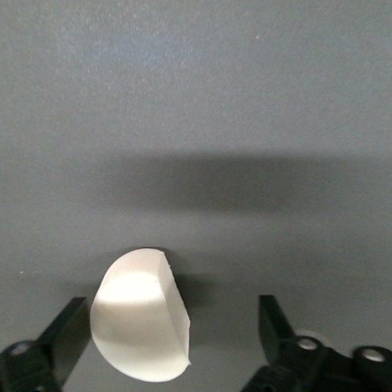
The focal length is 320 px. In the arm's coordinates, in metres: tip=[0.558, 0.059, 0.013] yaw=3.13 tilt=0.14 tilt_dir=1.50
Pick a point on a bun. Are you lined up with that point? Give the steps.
Bun: at (140, 327)
Where the gripper would land: (175, 319)
Offset right in the picture ≈ -0.015 m
Offset up in the picture ≈ 0.006 m (measured parallel to the ground, though from here the point appears below the landing spot)
Picture right, in the arm's axes = (cos(yaw), sin(yaw)) = (cos(3.13), sin(3.13)) = (-1.000, 0.012)
Picture up, in the arm's axes = (-sin(yaw), cos(yaw)) = (-0.012, -1.000)
Move = offset right × picture right + offset up × picture up = -0.015 × (-1.000, 0.012) + 0.006 × (-0.012, -1.000) = (0.015, -0.006) m
Goal = tip + move = (0.558, 0.059) + (0.015, -0.006) = (0.573, 0.053) m
Length of the move = √(0.015² + (-0.006)²) = 0.016 m
Lined up (within 0.02 m)? 0.016 < 0.02, so yes
